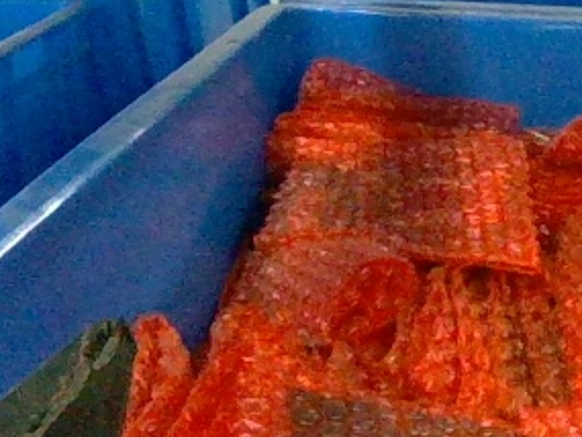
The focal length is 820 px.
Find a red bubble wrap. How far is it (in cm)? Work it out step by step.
Location: (435, 201)
Opposite edges: (285, 182), (529, 204)
Size in pixels = sqrt((529 - 285)^2 + (204 - 182)^2) = 245 px
Physical size ≈ 14.1 cm
Distance from the camera = focal length * physical size / size in pixels = 820 * 14.1 / 245 = 47.2 cm
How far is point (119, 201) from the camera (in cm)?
31.1
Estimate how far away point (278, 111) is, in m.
0.54
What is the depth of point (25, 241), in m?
0.25
